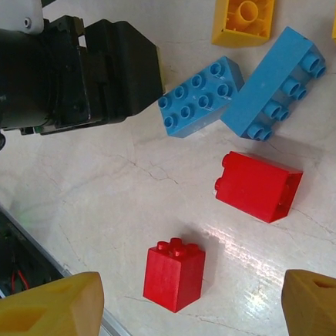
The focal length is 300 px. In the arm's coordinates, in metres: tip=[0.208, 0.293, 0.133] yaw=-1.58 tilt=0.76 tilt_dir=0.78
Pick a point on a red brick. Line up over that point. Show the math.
Red brick: pixel (173, 274)
Spot straight below the gripper: (299, 235)
Offset right in the image ~ -0.080 m
Offset up in the image ~ -0.030 m
Image right, in the arm's axes = (cos(yaw), sin(yaw)) = (cos(-1.58), sin(-1.58)) = (-0.009, -1.000)
Image up, in the arm's axes = (-sin(yaw), cos(yaw)) = (1.000, -0.009)
Move = offset right * image right + offset up * image up = -0.080 * (-0.009, -1.000) + (-0.030) * (1.000, -0.009) = (-0.029, 0.080) m
New position = tip + move = (0.208, 0.293) + (-0.029, 0.080) = (0.179, 0.373) m
Length of the move = sqrt((-0.029)**2 + 0.080**2) = 0.085 m
Lined up before the move (within 0.02 m)? 0.085 >= 0.02, so no
